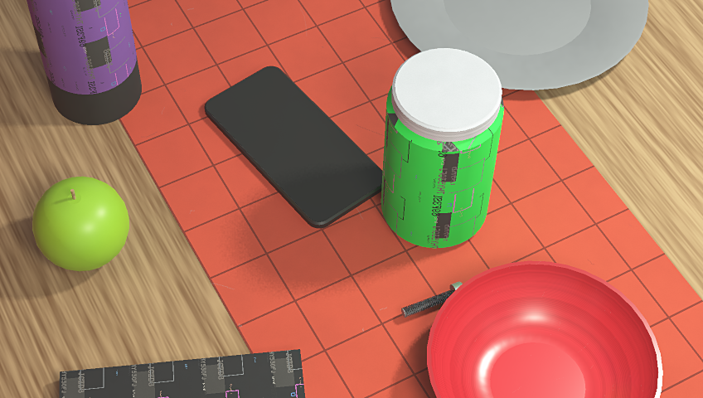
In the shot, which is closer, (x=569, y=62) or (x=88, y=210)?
(x=88, y=210)

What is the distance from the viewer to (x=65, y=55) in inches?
41.49

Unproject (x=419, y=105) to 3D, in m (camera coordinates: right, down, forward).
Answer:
(0.048, -0.066, 0.947)

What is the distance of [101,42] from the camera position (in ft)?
3.440

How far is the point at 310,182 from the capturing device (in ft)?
3.547

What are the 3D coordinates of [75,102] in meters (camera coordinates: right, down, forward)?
(-0.225, -0.079, 1.100)

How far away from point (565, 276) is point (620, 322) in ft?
0.172

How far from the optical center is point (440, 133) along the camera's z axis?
0.938 metres

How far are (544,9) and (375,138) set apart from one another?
210 millimetres

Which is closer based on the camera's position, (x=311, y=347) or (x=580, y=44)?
(x=311, y=347)

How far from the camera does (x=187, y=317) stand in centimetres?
101.7

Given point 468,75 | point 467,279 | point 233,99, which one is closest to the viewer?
point 468,75

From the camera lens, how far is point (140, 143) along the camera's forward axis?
111.3 cm

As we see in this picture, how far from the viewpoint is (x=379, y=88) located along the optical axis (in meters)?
1.151

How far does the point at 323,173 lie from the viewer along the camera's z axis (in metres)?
1.087

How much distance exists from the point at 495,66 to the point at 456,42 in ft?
0.141

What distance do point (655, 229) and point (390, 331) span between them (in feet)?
0.765
